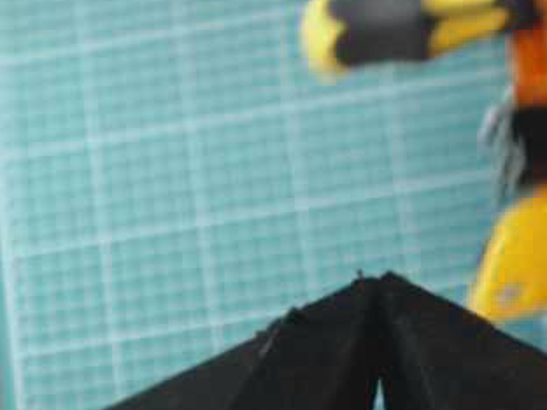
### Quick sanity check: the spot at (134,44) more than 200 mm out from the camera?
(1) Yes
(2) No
1

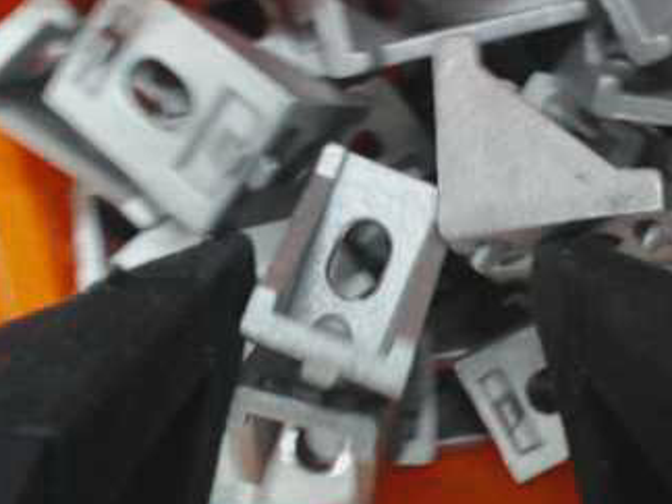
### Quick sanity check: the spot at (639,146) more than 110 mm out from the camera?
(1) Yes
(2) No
1

